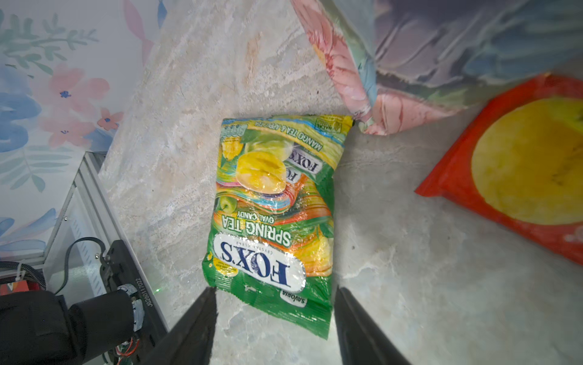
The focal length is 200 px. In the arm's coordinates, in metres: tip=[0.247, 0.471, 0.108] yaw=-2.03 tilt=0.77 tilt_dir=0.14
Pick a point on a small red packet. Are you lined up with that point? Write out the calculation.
Small red packet: pixel (509, 171)
Spot straight below the gripper: (317, 266)
Offset right in the picture ≈ 0.111 m
Offset up in the picture ≈ 0.058 m
Picture right, in the arm's axes = (cos(yaw), sin(yaw)) = (cos(-2.03), sin(-2.03)) = (-0.443, -0.896)
Picture up, in the arm's axes = (-sin(yaw), cos(yaw)) = (0.896, -0.443)
Move = offset right × picture right + offset up × picture up = 0.111 × (-0.443, -0.896) + 0.058 × (0.896, -0.443) = (0.003, -0.125) m
New position = tip + move = (0.247, 0.471) + (0.003, -0.125) = (0.250, 0.346) m
Distance to move = √(0.003² + (-0.125)²) = 0.125 m
Lined up (within 0.02 m)? 0.125 ≥ 0.02, so no
